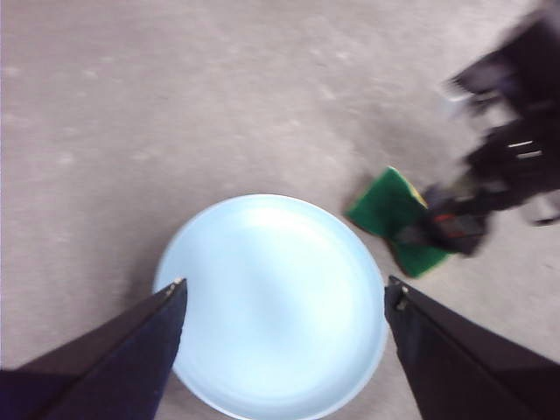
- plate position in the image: (272,302)
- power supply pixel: not in the image
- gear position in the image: not in this picture
